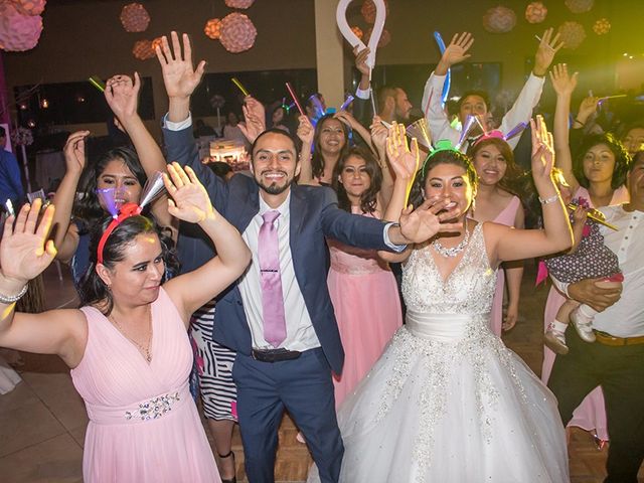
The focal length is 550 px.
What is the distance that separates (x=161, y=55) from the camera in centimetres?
241

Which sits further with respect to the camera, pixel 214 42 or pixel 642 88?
pixel 214 42

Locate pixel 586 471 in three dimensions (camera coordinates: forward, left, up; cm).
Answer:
(309, -149, -130)

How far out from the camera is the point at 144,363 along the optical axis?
194 cm

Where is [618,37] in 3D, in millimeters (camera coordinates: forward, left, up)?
(12305, -6651, 4574)

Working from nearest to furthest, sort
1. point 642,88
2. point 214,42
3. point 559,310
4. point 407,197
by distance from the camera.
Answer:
point 407,197, point 559,310, point 642,88, point 214,42

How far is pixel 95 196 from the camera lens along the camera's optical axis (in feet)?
9.51

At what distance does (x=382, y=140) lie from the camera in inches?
114

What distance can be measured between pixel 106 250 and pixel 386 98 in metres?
4.16

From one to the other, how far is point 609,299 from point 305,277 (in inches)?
58.3

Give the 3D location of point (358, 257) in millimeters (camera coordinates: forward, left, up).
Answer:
(3451, -231, -98)

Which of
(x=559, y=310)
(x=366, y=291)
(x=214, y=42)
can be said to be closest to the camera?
(x=559, y=310)

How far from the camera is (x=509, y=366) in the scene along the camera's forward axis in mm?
2514

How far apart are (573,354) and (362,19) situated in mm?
9735

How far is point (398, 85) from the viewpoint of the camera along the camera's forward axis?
12102mm

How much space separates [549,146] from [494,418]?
47.0 inches

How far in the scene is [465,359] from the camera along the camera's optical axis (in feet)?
7.98

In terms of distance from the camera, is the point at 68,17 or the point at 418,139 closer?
the point at 418,139

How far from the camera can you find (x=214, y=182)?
2652 mm

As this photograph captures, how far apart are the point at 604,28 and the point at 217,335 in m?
11.4

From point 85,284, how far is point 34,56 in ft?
41.6

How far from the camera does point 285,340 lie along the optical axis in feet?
8.47

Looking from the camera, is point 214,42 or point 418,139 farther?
point 214,42
